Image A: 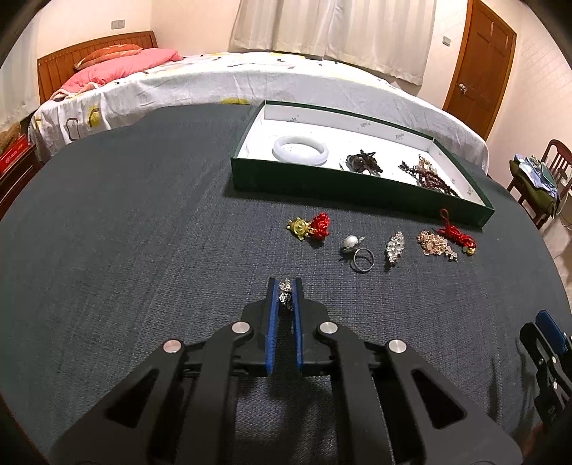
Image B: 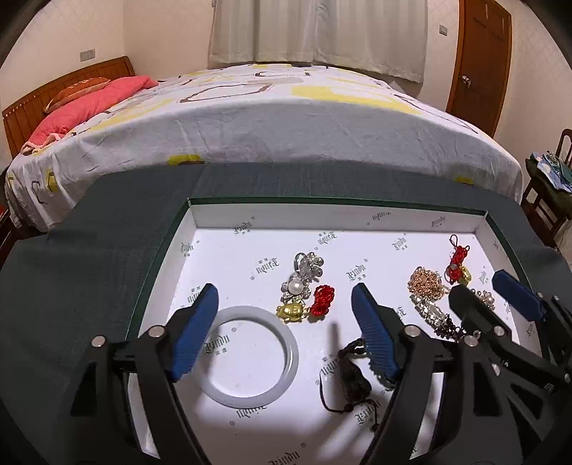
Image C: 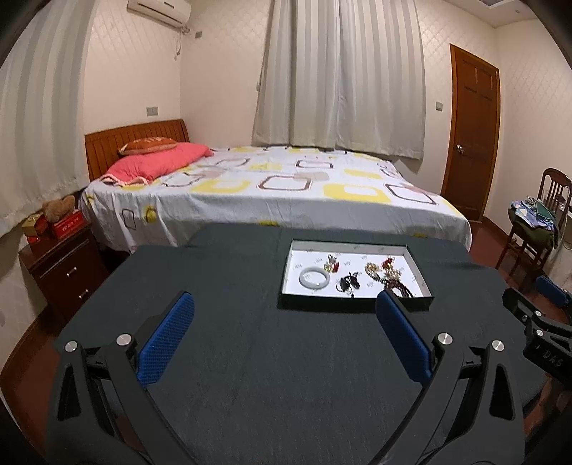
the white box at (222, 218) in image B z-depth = 19.4 cm
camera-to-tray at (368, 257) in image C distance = 56.0 cm
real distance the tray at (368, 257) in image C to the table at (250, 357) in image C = 39.6 cm
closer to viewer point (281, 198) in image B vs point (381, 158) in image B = Point (281, 198) in image B
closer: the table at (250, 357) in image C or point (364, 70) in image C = The table at (250, 357) in image C
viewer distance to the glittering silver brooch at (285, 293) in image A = 13.5 cm
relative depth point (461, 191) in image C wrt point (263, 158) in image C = 38.2 cm
